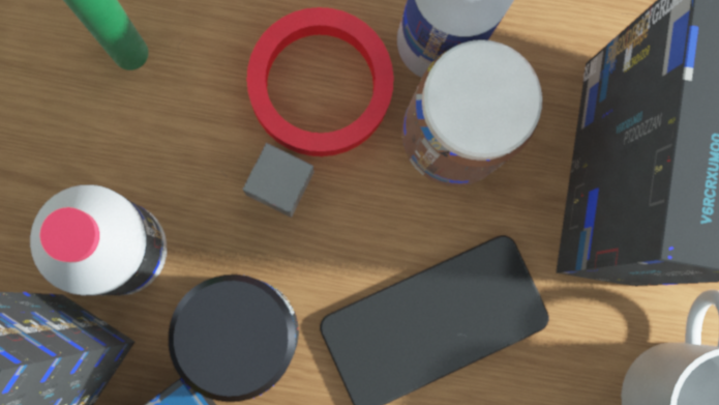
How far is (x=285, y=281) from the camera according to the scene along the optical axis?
0.656 meters

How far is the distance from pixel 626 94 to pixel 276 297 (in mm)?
243

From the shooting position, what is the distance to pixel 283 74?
2.203 ft

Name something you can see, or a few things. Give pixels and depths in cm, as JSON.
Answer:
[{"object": "bottle", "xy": [97, 242], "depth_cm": 52.6}, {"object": "mug", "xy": [715, 397], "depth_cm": 65.7}, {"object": "jar", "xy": [471, 113], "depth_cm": 55.1}]

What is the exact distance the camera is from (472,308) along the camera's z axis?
2.138 ft

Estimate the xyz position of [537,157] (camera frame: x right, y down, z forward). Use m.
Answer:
(0.128, -0.032, 0.674)

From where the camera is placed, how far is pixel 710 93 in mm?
473

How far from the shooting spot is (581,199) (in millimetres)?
628

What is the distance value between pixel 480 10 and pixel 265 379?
9.57 inches

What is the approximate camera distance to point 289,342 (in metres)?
0.543

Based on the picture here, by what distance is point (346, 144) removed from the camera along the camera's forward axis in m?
0.644

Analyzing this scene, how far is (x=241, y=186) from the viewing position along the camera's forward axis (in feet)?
2.170

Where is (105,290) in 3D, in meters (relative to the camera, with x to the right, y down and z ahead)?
(-0.151, 0.052, 0.556)

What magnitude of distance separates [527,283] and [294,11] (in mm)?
249

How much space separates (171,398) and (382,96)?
24.5 cm
